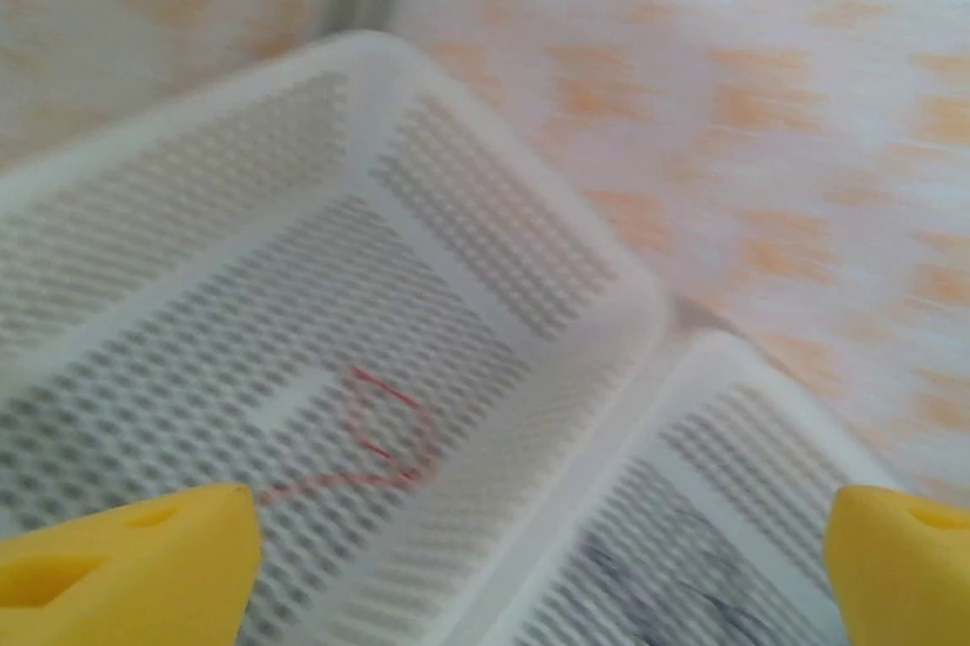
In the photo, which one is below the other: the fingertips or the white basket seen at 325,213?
The fingertips appear below the white basket seen at 325,213 in the photo.
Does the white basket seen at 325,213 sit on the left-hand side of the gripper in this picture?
yes
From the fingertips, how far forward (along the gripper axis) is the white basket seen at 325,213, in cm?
34.3 cm in the pointing direction.
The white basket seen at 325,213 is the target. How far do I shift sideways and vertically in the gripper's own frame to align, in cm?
Move 14.4 cm to the left and 8.7 cm down.
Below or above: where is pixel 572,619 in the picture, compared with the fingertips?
In the picture, pixel 572,619 is below the fingertips.
